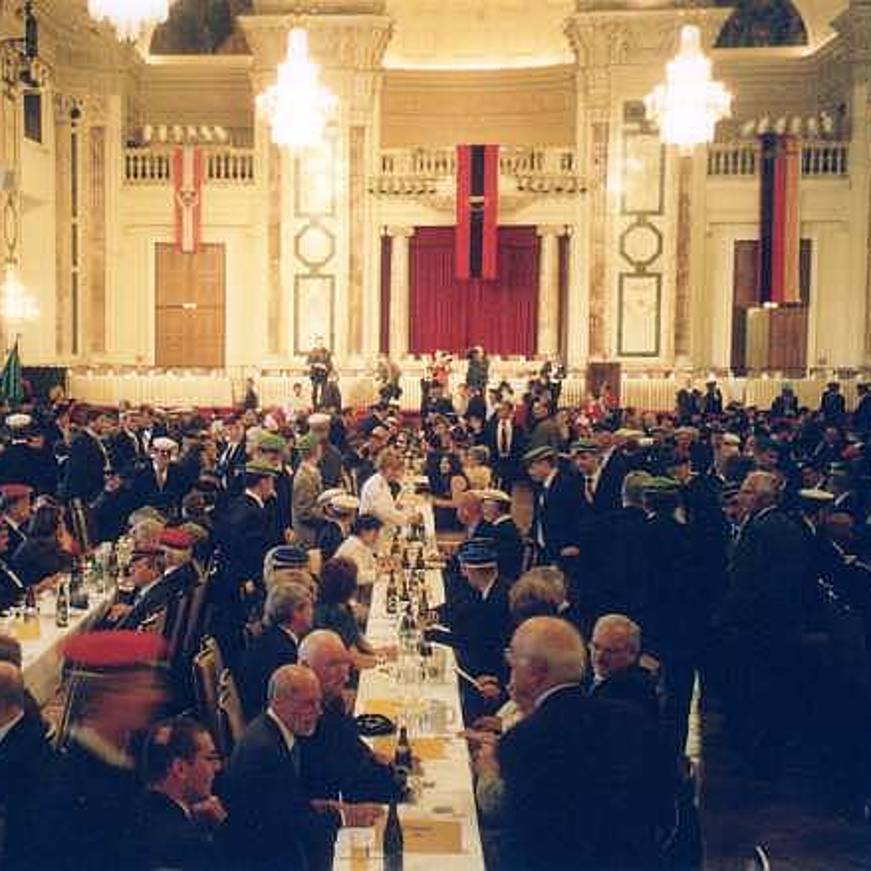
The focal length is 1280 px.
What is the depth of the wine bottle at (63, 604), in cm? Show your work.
Edge pixels: (63, 581), (62, 627)
Actual size ≈ 25.8 cm
Size in pixels = √((63 − 62)² + (627 − 581)²) = 46 px
Distance = focal length × actual size / size in pixels = 1280 × 25.8 / 46 = 717.9 cm
